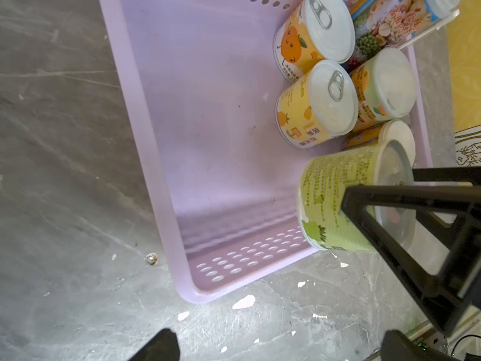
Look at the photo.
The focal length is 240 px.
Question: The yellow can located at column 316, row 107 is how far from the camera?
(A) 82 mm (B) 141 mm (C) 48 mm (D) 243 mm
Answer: D

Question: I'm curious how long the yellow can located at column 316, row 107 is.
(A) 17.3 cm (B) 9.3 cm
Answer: B

